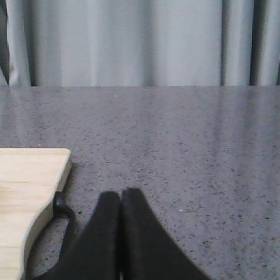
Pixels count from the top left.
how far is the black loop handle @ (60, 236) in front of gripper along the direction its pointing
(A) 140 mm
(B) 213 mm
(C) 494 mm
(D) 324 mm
(A)
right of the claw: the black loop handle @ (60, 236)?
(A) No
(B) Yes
(A)
